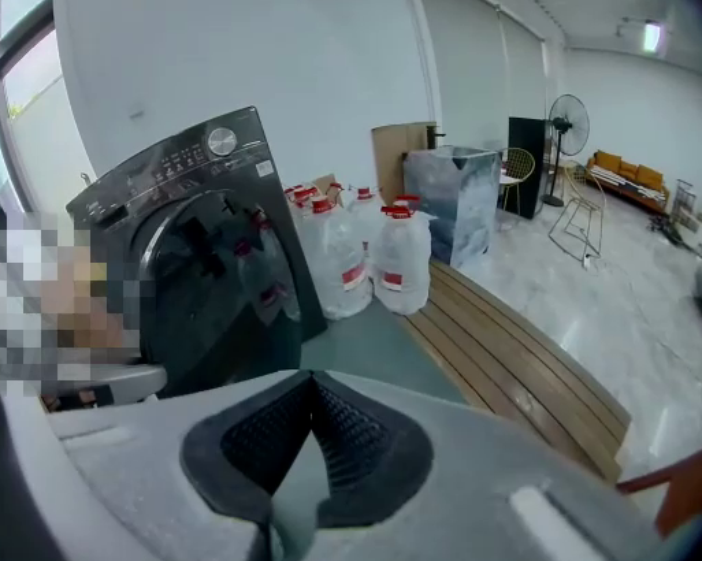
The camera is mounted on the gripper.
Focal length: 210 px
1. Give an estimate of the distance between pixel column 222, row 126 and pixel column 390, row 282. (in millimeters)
823 millimetres
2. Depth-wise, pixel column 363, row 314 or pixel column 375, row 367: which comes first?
pixel column 375, row 367
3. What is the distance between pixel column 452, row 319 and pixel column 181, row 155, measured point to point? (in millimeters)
1167 millimetres
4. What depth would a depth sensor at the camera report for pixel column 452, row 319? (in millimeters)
961 millimetres
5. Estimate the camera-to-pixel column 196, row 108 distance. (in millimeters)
674 millimetres
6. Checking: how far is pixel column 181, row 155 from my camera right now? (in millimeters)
318 millimetres
